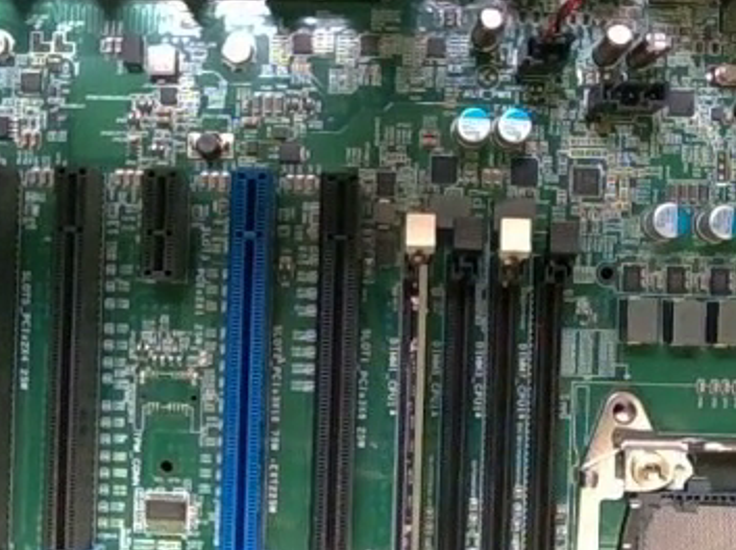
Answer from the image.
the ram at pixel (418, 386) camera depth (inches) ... 7
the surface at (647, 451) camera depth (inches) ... 7
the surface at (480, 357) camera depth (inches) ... 8
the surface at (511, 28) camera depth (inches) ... 8
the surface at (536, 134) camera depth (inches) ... 8
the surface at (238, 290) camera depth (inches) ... 7
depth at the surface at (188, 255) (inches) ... 8
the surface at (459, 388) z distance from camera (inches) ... 8
